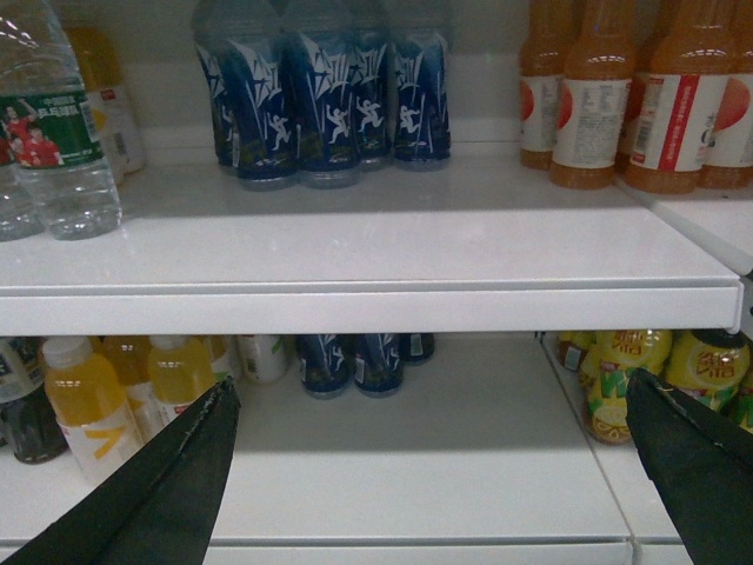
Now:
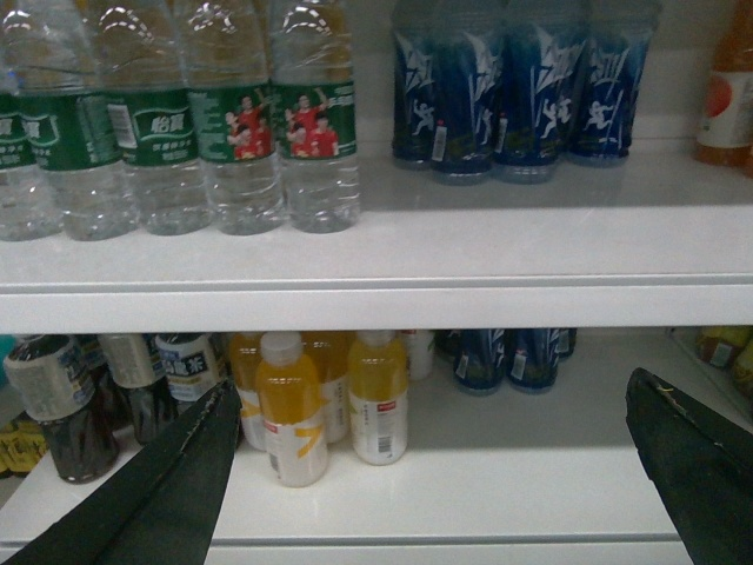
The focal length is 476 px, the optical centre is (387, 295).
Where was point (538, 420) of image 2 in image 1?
[372, 424]
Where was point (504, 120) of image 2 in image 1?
[298, 126]
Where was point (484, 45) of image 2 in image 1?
[254, 52]
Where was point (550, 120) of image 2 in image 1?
[336, 125]
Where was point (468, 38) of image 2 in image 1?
[235, 46]
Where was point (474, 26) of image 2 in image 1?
[241, 34]
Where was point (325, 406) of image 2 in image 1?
[137, 408]
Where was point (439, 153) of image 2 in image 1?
[236, 159]
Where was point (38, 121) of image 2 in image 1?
out of view
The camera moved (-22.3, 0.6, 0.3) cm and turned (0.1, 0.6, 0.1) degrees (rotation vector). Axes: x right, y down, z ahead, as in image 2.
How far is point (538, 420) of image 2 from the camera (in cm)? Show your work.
Match in image 1: (372, 424)
Lens distortion: small
With the camera's turn undone = (372, 424) rotated by (-0.1, -0.6, -0.1) degrees = (367, 425)
Parallax in x = 367 - 538 = -171 px
Pixels from centre = 367 - 387 = -20 px
Depth = (focal length * move right - pixels from centre * move ahead) / parallax = (476 * (-22.3) - (-20) * 0.3) / (-171) = (-10614.8 - (-6)) / (-171) = -10608.8 / (-171) = 62.0 cm
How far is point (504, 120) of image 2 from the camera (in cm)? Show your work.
Match in image 1: (298, 126)
Lens distortion: small
With the camera's turn undone = (298, 126) rotated by (-0.1, -0.6, -0.1) degrees = (293, 127)
Parallax in x = 293 - 504 = -211 px
Pixels from centre = 293 - 387 = -94 px
Depth = (focal length * move right - pixels from centre * move ahead) / parallax = (476 * (-22.3) - (-94) * 0.3) / (-211) = (-10614.8 - (-28.2)) / (-211) = -10586.6 / (-211) = 50.2 cm
